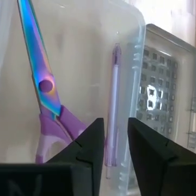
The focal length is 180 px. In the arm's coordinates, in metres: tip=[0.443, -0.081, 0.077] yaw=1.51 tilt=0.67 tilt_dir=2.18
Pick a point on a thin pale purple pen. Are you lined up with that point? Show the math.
Thin pale purple pen: pixel (114, 103)
Where the gripper would land if lowered vertically: (78, 120)
Gap right in the image ~ 0.044 m
Gap up in the image ~ 0.016 m
Image right, in the arm's axes = (cos(yaw), sin(yaw)) = (cos(1.51), sin(1.51)) = (0.061, 0.998)
Image up, in the arm's axes = (-sin(yaw), cos(yaw)) = (-0.998, 0.061)
Move = gap right * image right + gap up * image up = 0.044 * (0.061, 0.998) + 0.016 * (-0.998, 0.061) = (-0.013, 0.045) m
Goal = tip + move = (0.443, -0.081) + (-0.013, 0.045) = (0.430, -0.036) m
Length of the move = sqrt((-0.013)**2 + 0.045**2) = 0.047 m
Lined up (within 0.02 m)? 0.047 >= 0.02, so no
